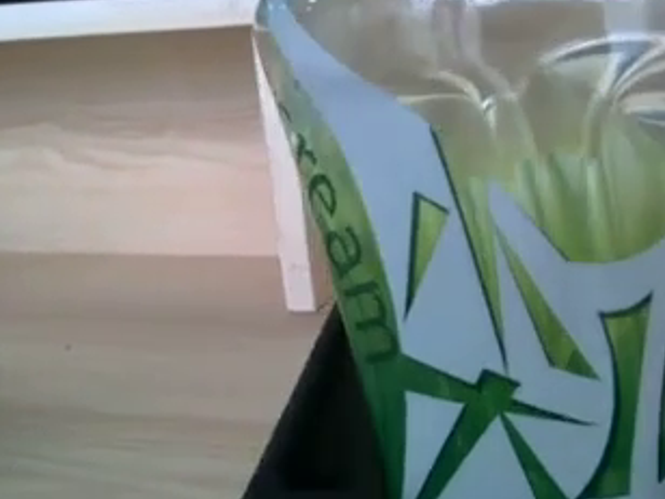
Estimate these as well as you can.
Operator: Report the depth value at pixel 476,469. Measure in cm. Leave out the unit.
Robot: 7.5
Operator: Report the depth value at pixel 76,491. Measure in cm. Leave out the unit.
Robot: 27.5
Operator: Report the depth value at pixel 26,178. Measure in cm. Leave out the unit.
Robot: 60.7
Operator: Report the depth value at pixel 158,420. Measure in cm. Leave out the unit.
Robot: 31.9
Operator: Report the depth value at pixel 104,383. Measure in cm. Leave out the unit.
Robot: 36.5
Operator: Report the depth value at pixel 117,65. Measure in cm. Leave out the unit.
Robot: 54.7
